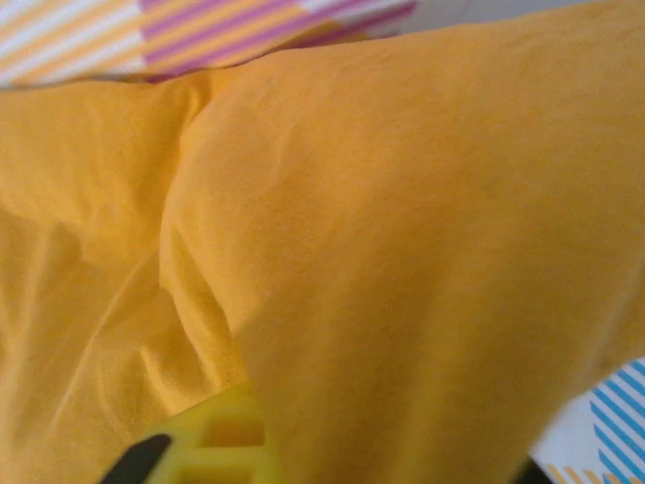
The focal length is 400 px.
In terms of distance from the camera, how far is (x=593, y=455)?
0.738 feet

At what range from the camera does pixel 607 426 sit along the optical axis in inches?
8.74

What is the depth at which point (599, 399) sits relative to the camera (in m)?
0.229

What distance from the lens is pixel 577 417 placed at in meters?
0.237

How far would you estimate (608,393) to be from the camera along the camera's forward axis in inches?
8.87

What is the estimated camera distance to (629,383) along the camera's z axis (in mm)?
216
